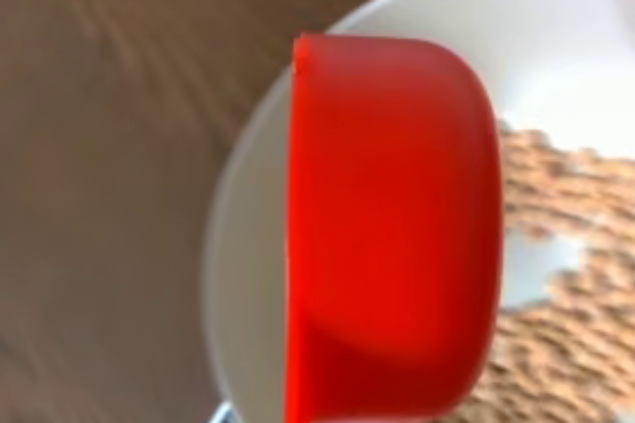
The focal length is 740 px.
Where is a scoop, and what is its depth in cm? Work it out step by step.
Location: (394, 212)
Opposite edges: (287, 298), (497, 302)
Size in the image = √((497 − 287)² + (302 − 298)²) = 210 px
True size ≈ 2.8 cm
Distance from the camera = focal length × true size / size in the image = 740 × 2.8 / 210 = 9.9 cm
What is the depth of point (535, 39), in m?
0.221
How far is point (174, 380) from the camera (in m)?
0.386
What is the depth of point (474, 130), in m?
0.100
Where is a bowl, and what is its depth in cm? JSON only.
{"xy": [613, 71], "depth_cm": 21.2}
